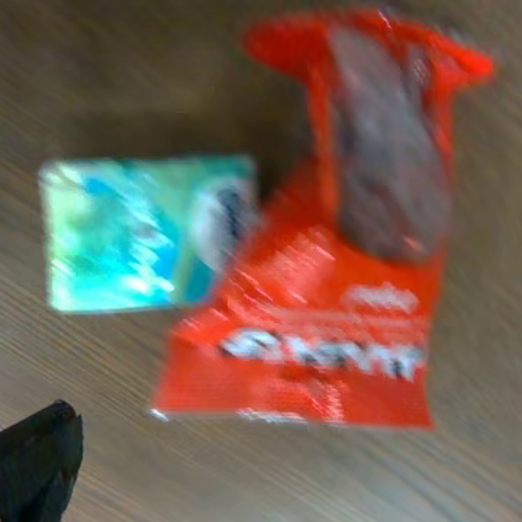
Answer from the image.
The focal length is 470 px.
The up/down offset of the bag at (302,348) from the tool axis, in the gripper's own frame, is 2.3 centimeters down.
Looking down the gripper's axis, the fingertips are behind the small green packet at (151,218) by 8.6 centimeters.
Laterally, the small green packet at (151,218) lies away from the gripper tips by 5.5 centimeters to the left.
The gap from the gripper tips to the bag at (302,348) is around 6.5 centimeters.
